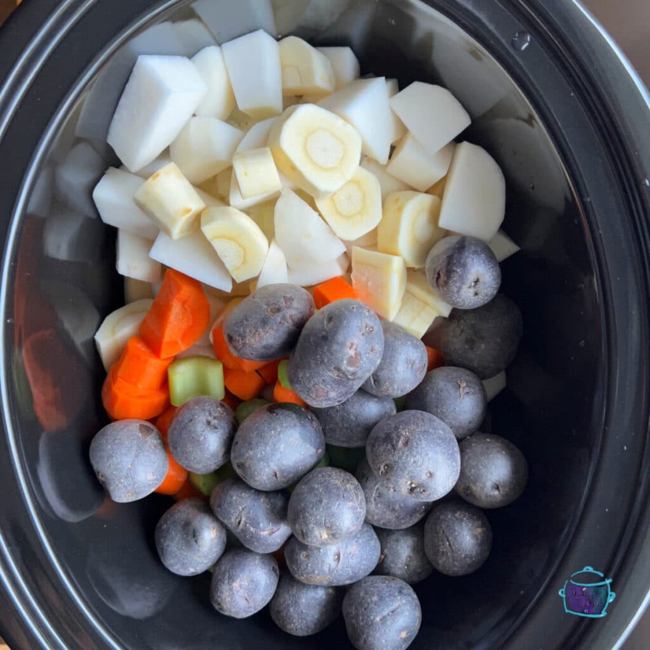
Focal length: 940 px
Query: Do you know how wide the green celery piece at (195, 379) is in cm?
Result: 1.8
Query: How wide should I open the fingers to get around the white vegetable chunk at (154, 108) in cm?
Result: 3.0
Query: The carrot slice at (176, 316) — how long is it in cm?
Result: 3.9
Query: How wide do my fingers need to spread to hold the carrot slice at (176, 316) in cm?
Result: 2.7
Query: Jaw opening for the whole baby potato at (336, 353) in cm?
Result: 3.4
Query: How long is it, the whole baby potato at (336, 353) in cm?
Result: 4.7
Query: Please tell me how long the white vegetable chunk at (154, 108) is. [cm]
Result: 5.3
